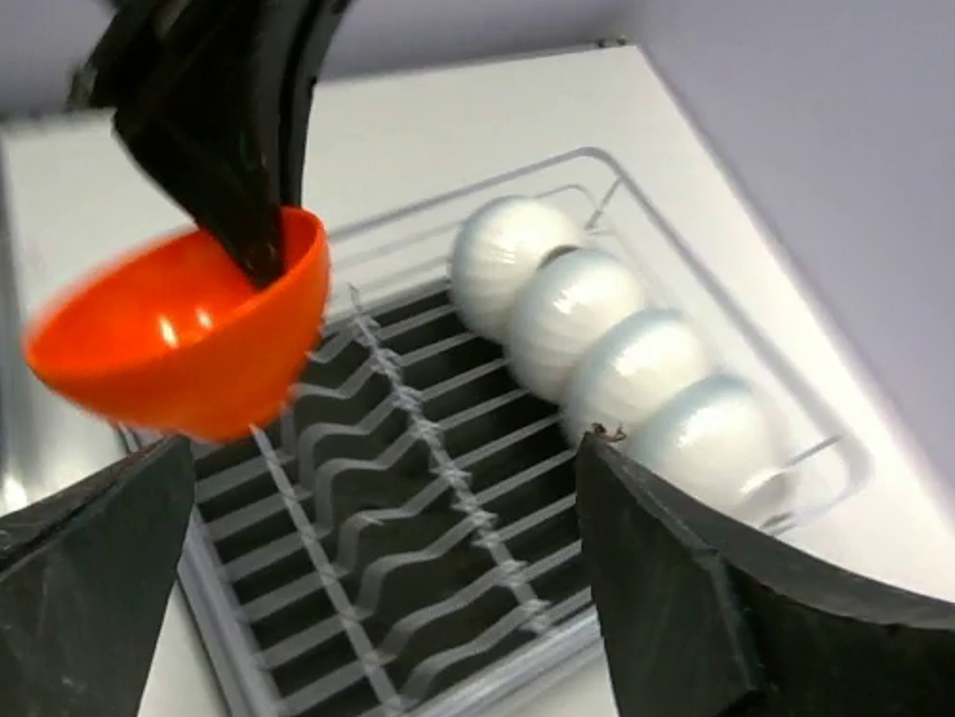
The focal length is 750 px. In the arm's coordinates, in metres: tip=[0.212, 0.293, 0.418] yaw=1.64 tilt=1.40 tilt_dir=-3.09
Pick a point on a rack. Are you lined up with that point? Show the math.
Rack: pixel (412, 538)
Where the gripper would land, going straight down: (337, 684)
Offset right in the picture ≈ 0.045 m
Offset up in the picture ≈ 0.092 m
Picture right, in the arm's axes = (cos(yaw), sin(yaw)) = (cos(1.64), sin(1.64)) = (-0.069, 0.998)
Picture up, in the arm's axes = (-sin(yaw), cos(yaw)) = (-0.998, -0.069)
Move = offset right × picture right + offset up × picture up = 0.045 × (-0.069, 0.998) + 0.092 × (-0.998, -0.069) = (-0.095, 0.039) m
Target = tip + move = (0.212, 0.293) + (-0.095, 0.039) = (0.117, 0.332) m
Distance to move = √((-0.095)² + 0.039²) = 0.103 m
Lined up (within 0.02 m)? 0.103 ≥ 0.02, so no
